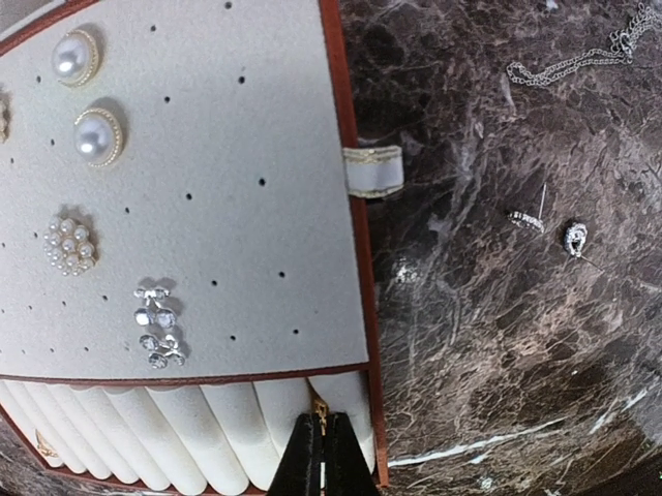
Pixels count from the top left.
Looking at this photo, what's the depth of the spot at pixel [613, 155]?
3.3 in from the camera.
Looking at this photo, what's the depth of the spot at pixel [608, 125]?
3.1 in from the camera.
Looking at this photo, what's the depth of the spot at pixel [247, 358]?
3.1 in from the camera.
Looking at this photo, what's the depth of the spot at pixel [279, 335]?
3.0 in from the camera.
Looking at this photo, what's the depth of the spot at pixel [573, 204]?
3.5 in from the camera.
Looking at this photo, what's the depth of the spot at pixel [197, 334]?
3.0 in from the camera.
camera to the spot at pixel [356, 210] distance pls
I'd say 2.6 in.
